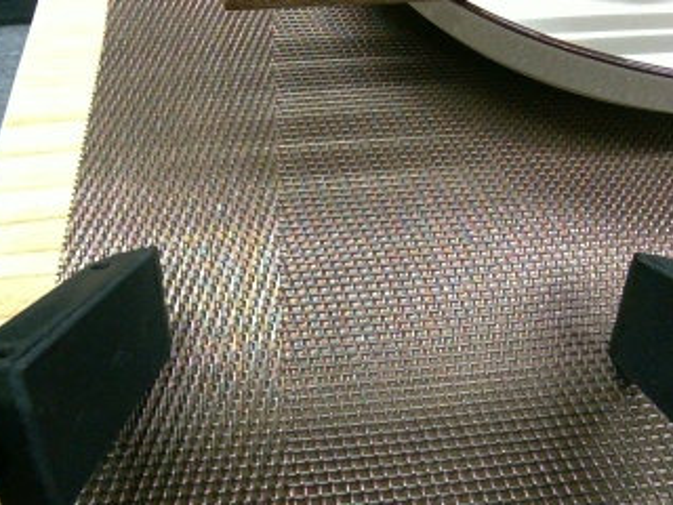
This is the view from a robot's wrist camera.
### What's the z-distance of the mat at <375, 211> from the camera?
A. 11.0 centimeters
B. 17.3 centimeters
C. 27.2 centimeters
A

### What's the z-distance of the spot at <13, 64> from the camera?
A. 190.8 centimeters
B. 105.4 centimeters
B

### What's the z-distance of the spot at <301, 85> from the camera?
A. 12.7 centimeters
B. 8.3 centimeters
A

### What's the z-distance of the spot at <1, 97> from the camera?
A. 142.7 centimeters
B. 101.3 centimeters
B

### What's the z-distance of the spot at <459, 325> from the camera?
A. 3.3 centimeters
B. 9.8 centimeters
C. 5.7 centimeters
B

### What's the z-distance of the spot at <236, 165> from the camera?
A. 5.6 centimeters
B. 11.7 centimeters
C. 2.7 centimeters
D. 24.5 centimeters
B

